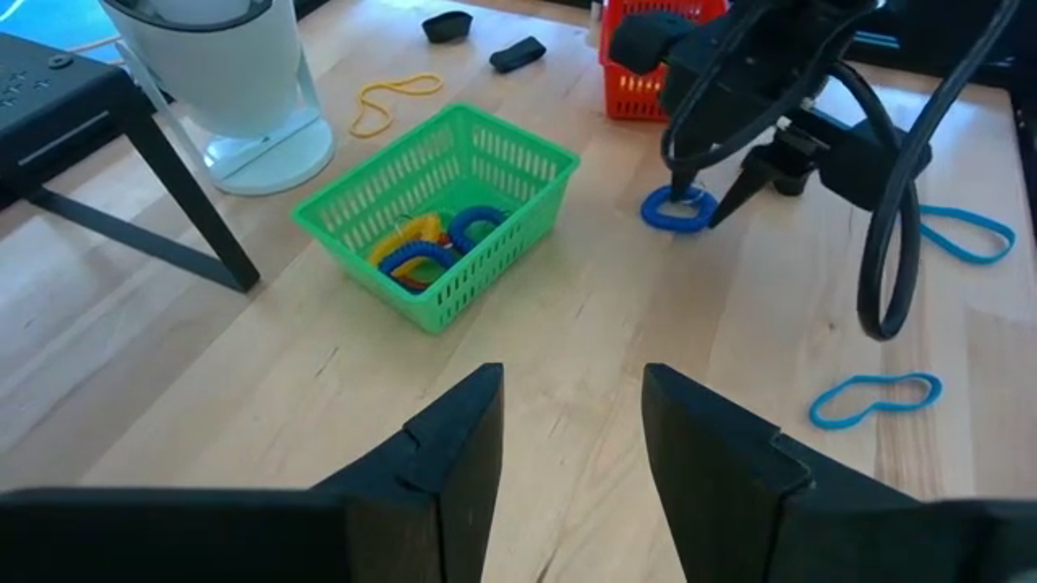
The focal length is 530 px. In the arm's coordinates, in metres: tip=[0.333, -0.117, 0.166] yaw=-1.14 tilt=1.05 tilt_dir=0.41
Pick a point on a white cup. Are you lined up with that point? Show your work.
White cup: pixel (219, 73)
Spot straight below the gripper: (534, 579)
Error right in the image ~ -0.199 m
Error up in the image ~ 0.260 m
Image right, in the arm's axes = (cos(yaw), sin(yaw)) = (cos(-1.14), sin(-1.14)) = (0.418, -0.909)
Image up, in the arm's axes = (-sin(yaw), cos(yaw)) = (0.909, 0.418)
Move = error right * image right + error up * image up = -0.199 * (0.418, -0.909) + 0.260 * (0.909, 0.418) = (0.153, 0.290) m
Target = tip + move = (0.333, -0.117) + (0.153, 0.290) = (0.486, 0.173) m
Distance to move = sqrt(0.153**2 + 0.290**2) = 0.328 m
Lined up (within 0.02 m)? 0.328 >= 0.02, so no
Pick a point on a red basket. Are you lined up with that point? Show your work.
Red basket: pixel (634, 96)
Spot straight below the gripper: (534, 579)
Error right in the image ~ 0.086 m
Error up in the image ~ 0.360 m
Image right, in the arm's axes = (cos(yaw), sin(yaw)) = (cos(-1.14), sin(-1.14)) = (0.418, -0.909)
Image up, in the arm's axes = (-sin(yaw), cos(yaw)) = (0.909, 0.418)
Move = error right * image right + error up * image up = 0.086 * (0.418, -0.909) + 0.360 * (0.909, 0.418) = (0.363, 0.072) m
Target = tip + move = (0.333, -0.117) + (0.363, 0.072) = (0.696, -0.045) m
Distance to move = sqrt(0.363**2 + 0.072**2) = 0.370 m
Lined up (within 0.02 m)? 0.370 >= 0.02, so no
